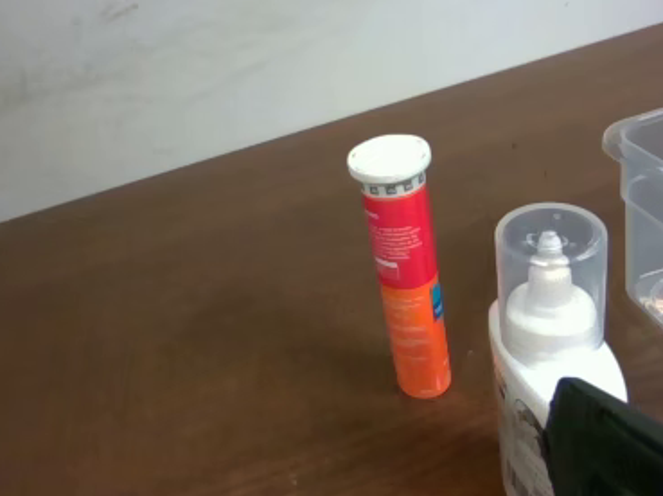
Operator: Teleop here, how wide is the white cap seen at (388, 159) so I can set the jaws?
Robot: About 3.4 cm.
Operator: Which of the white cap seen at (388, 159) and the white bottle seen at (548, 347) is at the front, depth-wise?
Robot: The white bottle.
